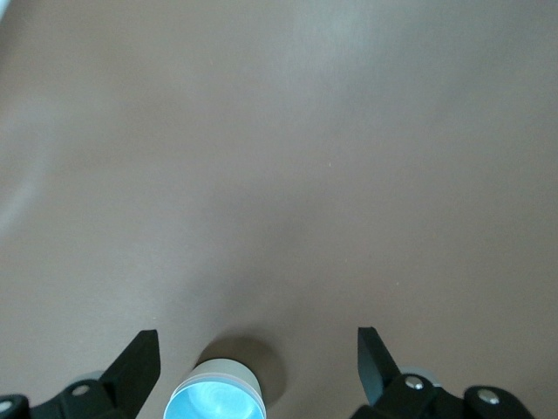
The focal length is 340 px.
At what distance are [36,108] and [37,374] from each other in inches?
13.12

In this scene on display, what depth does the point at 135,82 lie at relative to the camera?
1.164 ft

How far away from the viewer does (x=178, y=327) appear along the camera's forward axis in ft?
1.368

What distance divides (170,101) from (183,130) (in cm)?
3.2

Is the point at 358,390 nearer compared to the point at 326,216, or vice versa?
the point at 326,216

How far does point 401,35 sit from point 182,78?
23.0 centimetres

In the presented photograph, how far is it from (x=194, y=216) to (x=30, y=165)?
19.1 centimetres

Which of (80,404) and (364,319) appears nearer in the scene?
(80,404)

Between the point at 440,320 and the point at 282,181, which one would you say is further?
the point at 440,320

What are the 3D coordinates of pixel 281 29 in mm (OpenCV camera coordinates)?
(0, -185, 342)

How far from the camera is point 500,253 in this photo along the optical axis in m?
0.384

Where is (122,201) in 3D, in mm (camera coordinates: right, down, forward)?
(-181, -11, 383)

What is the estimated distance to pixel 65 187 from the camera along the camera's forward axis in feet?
1.243

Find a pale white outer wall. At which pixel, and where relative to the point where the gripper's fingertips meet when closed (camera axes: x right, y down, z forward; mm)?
[218,373], offset (-59, 121, 210)

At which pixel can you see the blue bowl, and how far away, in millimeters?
[214, 400], 405 millimeters

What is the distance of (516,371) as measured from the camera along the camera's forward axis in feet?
1.347

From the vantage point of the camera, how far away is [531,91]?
34.8 cm

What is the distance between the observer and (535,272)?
386 millimetres

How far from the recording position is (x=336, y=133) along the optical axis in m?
0.363
